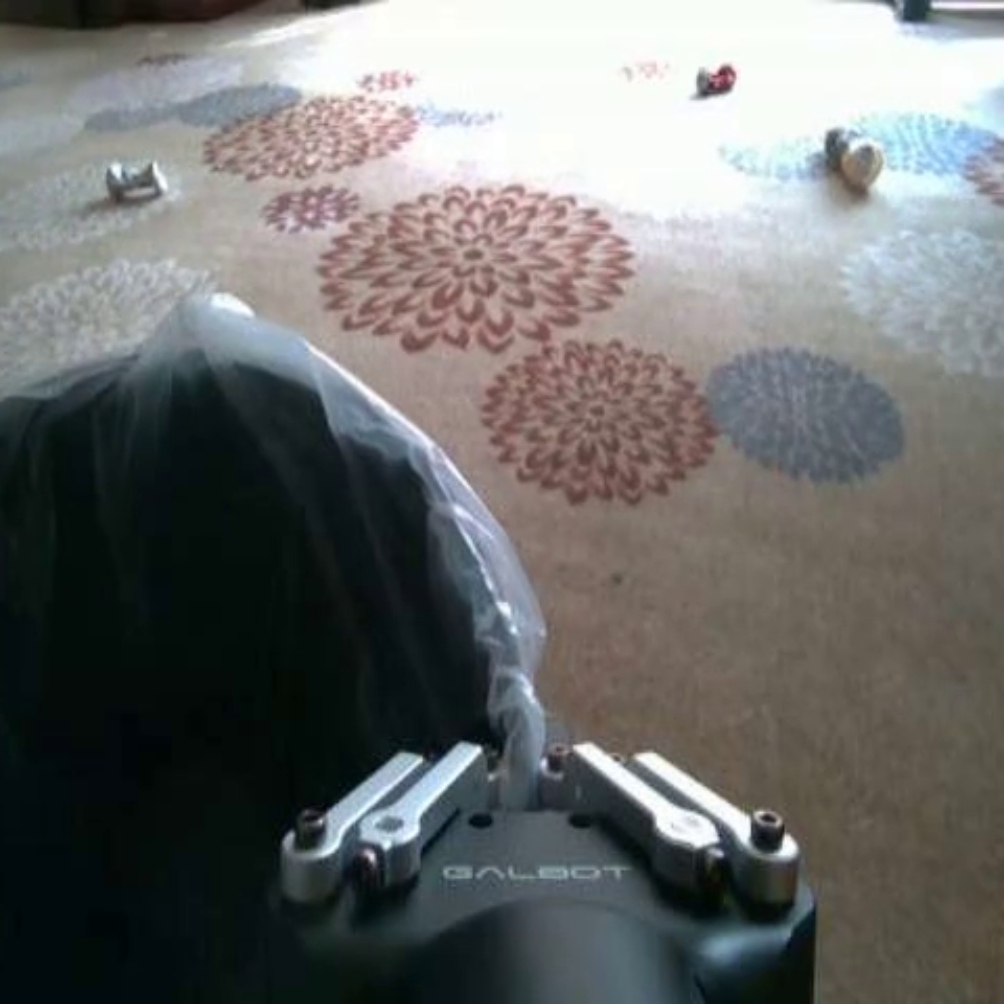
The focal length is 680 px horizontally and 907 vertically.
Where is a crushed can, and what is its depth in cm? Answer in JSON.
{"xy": [134, 183], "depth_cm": 151.9}
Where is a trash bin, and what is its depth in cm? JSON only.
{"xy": [118, 689], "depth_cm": 22.4}
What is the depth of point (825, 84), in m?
1.834
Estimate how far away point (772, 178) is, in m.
1.415
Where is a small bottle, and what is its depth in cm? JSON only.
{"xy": [850, 155], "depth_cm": 135.1}
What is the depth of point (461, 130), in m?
1.726
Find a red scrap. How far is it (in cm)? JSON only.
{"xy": [714, 80], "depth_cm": 183.4}
